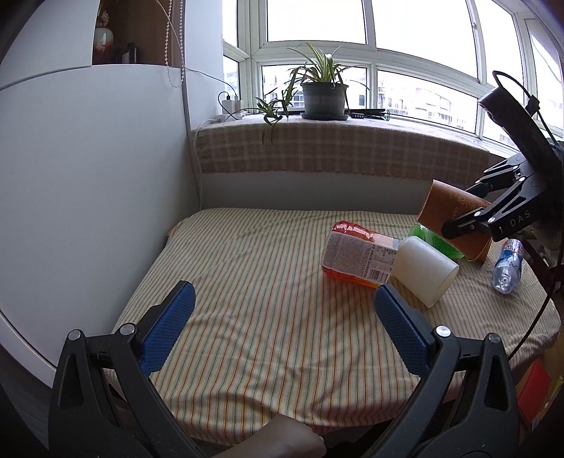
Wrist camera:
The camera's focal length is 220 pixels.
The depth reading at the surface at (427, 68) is 85 cm.
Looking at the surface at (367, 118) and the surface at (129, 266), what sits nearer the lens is the surface at (129, 266).
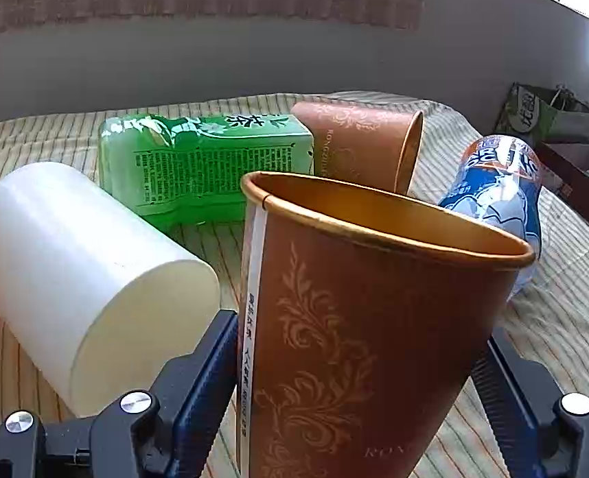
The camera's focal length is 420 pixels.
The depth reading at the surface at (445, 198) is 22 cm.
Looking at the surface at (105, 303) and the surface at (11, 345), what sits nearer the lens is the surface at (105, 303).
